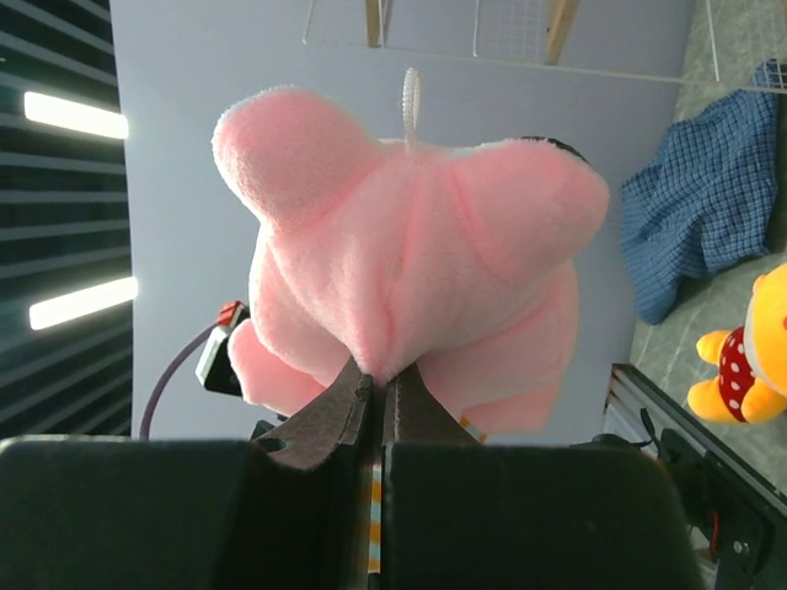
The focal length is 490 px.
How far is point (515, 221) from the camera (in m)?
0.108
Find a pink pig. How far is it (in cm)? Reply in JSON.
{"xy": [427, 255], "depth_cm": 11.2}
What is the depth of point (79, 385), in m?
3.001
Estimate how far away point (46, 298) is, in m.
2.627
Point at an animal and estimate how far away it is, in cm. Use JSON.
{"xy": [747, 393], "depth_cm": 39.5}
